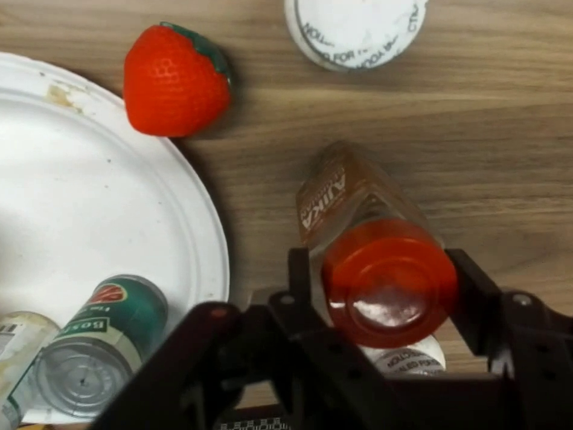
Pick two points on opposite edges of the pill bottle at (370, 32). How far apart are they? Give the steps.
Actual span ~ 4.4 cm
Opposite edges: (290, 32), (418, 32)
Span in the image = 418 - 290 = 128 px
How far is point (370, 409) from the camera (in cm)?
7.6
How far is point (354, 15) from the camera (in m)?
0.133
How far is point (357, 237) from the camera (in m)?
0.145
